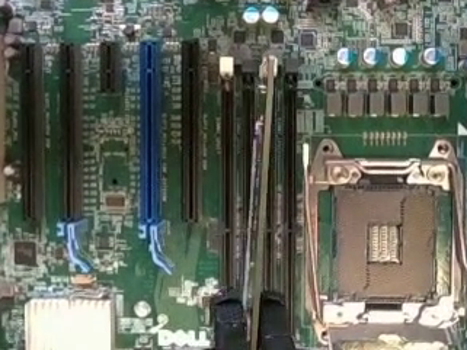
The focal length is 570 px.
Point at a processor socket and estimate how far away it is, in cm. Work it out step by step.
Pixel: (384, 241)
Edge pixels: (389, 159), (389, 324)
Size in pixels = 324 − 159 = 165 px
Physical size ≈ 8.2 cm
Depth = focal length × physical size ÷ size in pixels = 570 × 8.2 ÷ 165 = 28.3 cm
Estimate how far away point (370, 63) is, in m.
0.276
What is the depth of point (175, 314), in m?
0.292
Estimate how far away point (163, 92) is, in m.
0.291
